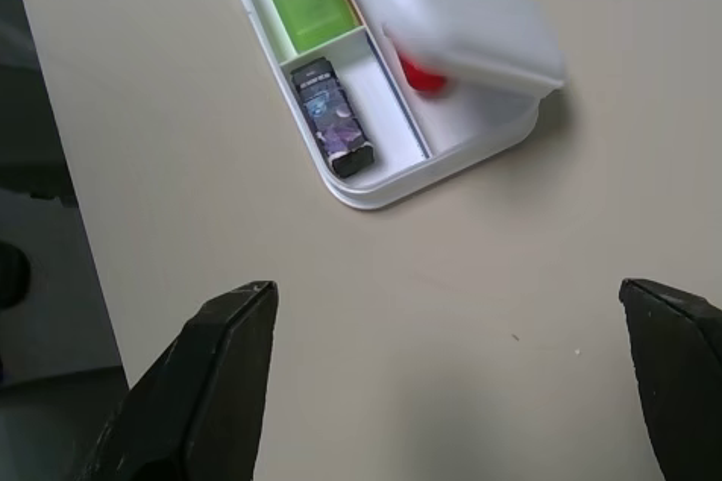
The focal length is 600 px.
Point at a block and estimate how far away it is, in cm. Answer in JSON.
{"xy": [331, 116], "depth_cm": 21.5}
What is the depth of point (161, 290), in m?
0.218
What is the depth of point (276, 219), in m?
0.220
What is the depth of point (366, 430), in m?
0.197
